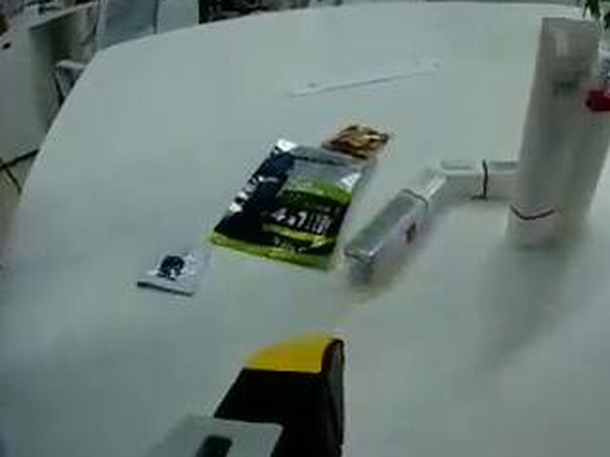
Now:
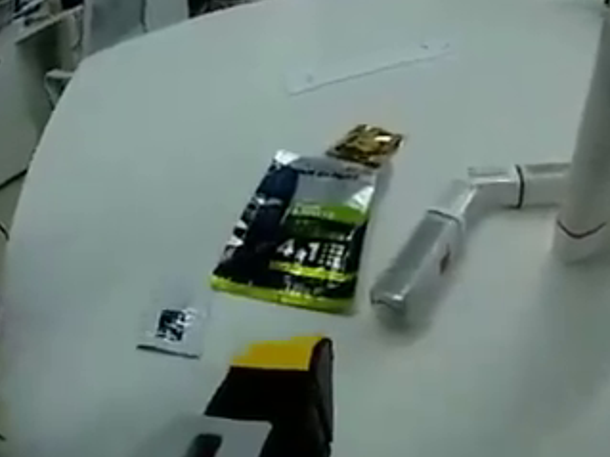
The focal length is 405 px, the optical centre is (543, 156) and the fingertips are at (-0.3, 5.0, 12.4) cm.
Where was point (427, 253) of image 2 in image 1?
[397, 222]
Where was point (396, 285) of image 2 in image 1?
[368, 244]
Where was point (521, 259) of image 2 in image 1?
[480, 236]
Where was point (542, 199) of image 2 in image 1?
[504, 192]
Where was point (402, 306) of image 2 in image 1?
[371, 262]
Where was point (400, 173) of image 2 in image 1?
[384, 165]
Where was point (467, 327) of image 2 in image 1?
[425, 286]
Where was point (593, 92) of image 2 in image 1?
[534, 88]
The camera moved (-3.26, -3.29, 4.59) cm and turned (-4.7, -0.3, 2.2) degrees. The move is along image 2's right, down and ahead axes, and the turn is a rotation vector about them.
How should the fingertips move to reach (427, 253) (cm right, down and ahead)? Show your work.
Same point in image 1: (397, 222)
Lens distortion: small
Corrected for the turn = (397, 222) rotated by (4.7, 0.3, -2.2) degrees = (403, 194)
Parallax in y = 194 − 253 = -59 px
Pixels from centre = 194 − 156 = 38 px
Depth = (focal length × move down − pixels from centre × move ahead) ÷ parallax = (405 × (-3.29) − 38 × 4.59) ÷ (-59) = (-1332.45 − 174.42) ÷ (-59) = -1506.87 ÷ (-59) = 25.5 cm
Right of the camera ≈ -7.6 cm
Down from the camera ≈ 6.4 cm
From the fingertips = (right, down, depth) − fingertips = (-7.6, 6.4, 25.5) − (-0.3, 5.0, 12.4) = (-7.3, 1.4, 13.1) cm
Between the fingers? no
